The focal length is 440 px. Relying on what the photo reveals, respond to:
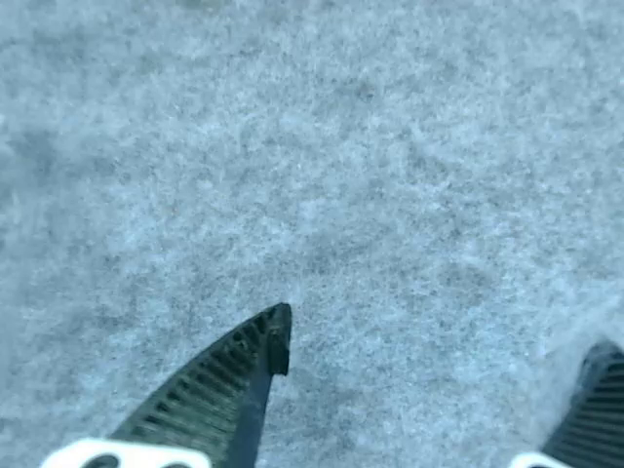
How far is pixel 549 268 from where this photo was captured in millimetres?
135

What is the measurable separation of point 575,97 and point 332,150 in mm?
81

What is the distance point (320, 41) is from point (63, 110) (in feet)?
0.289

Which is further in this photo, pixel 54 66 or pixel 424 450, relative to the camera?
pixel 54 66

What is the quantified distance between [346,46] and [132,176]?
0.083 meters

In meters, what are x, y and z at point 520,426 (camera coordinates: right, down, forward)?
(0.057, 0.056, 0.128)

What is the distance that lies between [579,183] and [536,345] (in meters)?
0.052

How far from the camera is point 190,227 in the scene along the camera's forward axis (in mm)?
139

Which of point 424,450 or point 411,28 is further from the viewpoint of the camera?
point 411,28

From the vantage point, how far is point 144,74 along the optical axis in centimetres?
14.8

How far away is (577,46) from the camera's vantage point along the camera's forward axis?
0.146 m

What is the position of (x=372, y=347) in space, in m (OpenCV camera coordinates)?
(0.015, 0.034, 0.133)

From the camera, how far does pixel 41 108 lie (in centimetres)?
14.6

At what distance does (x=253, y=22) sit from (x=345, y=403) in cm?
12.7

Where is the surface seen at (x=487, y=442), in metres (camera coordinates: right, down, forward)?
(0.048, 0.060, 0.128)

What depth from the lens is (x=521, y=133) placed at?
0.142m

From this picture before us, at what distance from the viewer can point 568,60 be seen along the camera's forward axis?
145mm

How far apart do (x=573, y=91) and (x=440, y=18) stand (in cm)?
5.0

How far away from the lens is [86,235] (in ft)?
0.458

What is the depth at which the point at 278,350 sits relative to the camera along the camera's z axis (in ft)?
0.350
